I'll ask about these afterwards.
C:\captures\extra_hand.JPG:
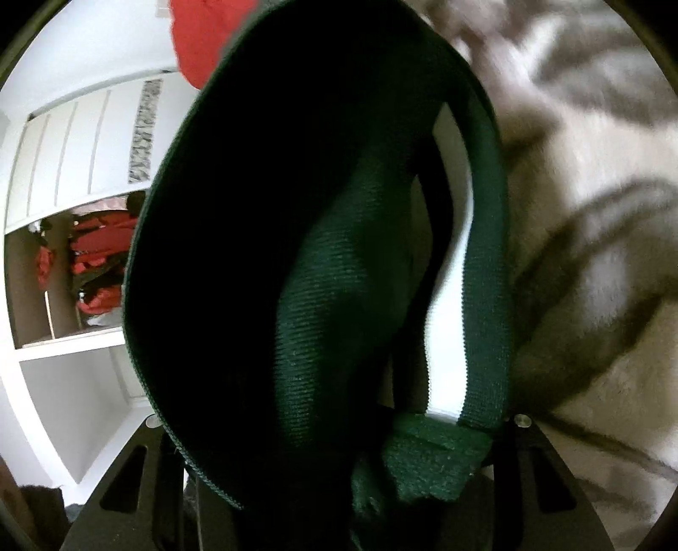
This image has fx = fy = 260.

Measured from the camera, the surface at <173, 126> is 119.4 centimetres away.
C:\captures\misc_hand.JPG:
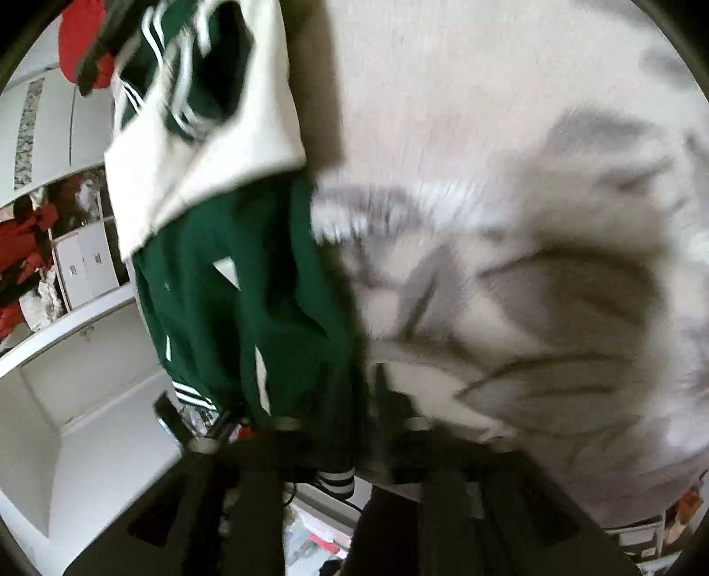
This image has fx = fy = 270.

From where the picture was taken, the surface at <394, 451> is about 6.9 centimetres away.
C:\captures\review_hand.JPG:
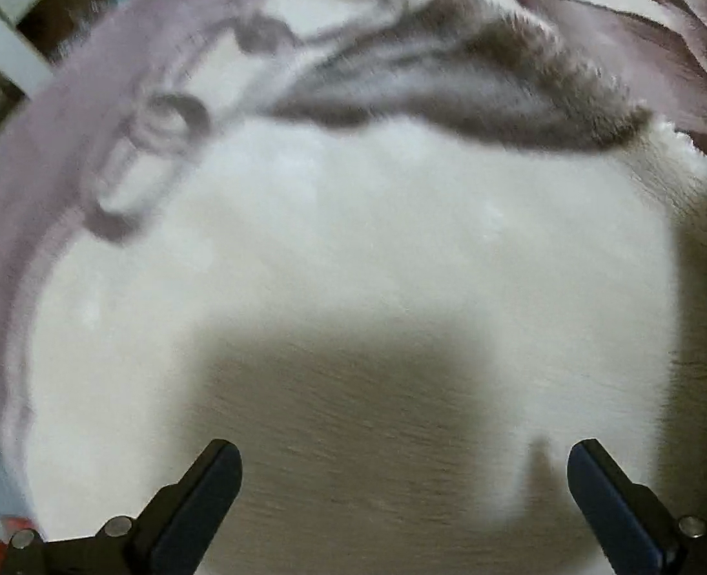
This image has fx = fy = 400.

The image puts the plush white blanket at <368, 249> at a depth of 15.0 centimetres.
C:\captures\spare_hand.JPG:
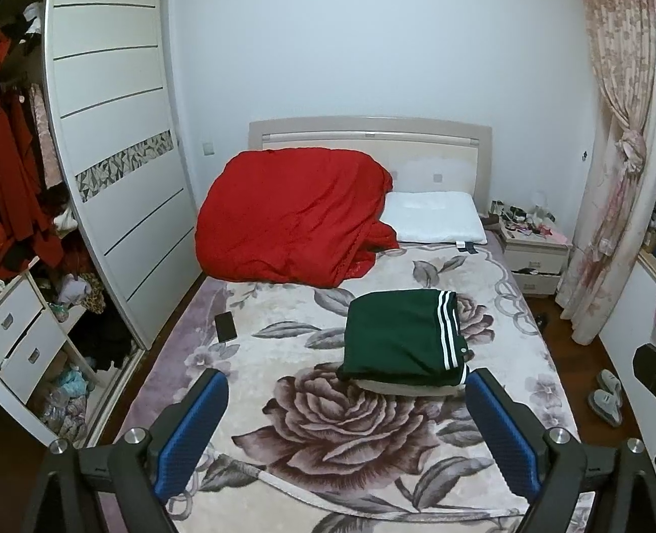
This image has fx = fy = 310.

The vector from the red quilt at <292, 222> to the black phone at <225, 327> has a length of 47.7 centimetres.
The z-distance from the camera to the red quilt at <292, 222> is 116.4 centimetres.
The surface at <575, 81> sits 129.1 centimetres from the camera.
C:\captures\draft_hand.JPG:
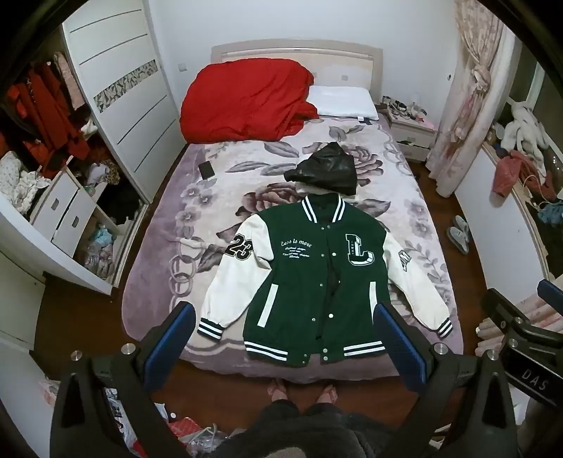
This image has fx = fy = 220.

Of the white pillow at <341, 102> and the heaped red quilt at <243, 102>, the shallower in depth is the heaped red quilt.
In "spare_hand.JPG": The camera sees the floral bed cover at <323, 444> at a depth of 54.0 centimetres.
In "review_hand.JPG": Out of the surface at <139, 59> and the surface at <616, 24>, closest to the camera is the surface at <616, 24>.
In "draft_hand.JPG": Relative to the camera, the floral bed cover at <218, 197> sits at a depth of 120.2 centimetres.
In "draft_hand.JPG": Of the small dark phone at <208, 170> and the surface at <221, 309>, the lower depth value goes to the surface at <221, 309>.
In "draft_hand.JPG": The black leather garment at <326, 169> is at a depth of 107.2 centimetres.
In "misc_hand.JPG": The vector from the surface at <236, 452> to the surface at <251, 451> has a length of 0.4 centimetres.
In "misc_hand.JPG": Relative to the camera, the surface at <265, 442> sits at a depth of 6.8 centimetres.
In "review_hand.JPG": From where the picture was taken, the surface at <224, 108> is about 19.7 centimetres away.
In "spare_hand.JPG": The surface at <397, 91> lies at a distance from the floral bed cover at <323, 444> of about 185.5 centimetres.
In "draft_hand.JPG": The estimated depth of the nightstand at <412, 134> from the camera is 182.8 centimetres.
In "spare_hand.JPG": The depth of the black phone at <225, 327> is 88.5 centimetres.
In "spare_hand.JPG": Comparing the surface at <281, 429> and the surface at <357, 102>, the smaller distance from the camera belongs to the surface at <281, 429>.
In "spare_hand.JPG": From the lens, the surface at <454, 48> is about 142.0 centimetres away.
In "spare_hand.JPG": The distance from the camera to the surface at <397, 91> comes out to 165.1 centimetres.
